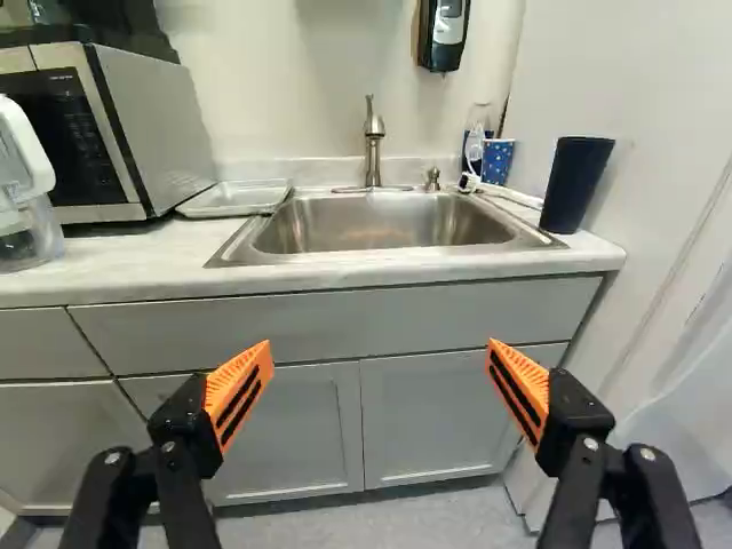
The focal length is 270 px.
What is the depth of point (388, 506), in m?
0.862
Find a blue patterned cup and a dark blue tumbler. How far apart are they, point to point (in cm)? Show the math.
Blue patterned cup: at (498, 161), depth: about 79.6 cm
Dark blue tumbler: at (574, 185), depth: about 49.1 cm
Difference in the image plane: about 18.1 cm
Depth difference = 79.6 - 49.1 = 30.5 cm
Total distance = sqrt(difference in the image plane^2 + depth difference^2) = sqrt(18.1^2 + 30.5^2) = 35.5 cm
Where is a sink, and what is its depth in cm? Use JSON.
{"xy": [382, 223], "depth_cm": 87.2}
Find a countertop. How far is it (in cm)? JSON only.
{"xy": [113, 257], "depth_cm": 46.7}
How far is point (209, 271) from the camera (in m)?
0.425
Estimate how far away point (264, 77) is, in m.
0.778
